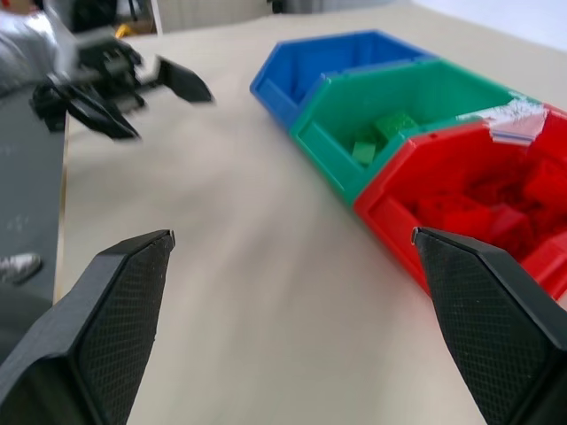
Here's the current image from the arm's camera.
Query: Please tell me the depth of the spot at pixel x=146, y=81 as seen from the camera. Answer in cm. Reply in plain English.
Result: It's 32.6 centimetres away.
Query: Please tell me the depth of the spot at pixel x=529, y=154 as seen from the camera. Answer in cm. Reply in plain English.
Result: It's 29.0 centimetres away.
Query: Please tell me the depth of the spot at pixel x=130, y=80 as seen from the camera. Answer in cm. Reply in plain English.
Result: It's 31.0 centimetres away.
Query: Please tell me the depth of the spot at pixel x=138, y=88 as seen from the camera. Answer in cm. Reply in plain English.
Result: It's 32.1 centimetres away.
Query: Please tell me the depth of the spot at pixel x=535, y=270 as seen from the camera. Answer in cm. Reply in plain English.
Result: It's 18.3 centimetres away.
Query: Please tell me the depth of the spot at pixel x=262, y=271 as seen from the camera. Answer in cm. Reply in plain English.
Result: It's 25.7 centimetres away.
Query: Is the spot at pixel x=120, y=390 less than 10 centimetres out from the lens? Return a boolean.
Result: True
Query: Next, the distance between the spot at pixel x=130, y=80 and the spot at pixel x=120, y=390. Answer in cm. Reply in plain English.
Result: About 30.4 centimetres.
